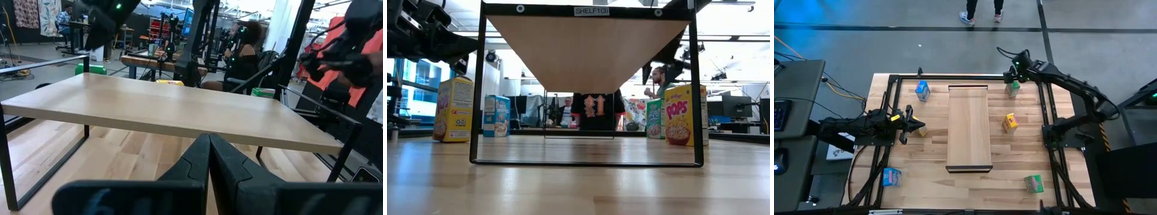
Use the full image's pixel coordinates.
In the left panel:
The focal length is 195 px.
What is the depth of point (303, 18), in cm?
65.9
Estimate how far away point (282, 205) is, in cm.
3.7
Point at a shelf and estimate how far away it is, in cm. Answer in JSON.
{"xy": [167, 110], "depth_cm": 26.3}
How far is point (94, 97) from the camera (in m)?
0.266
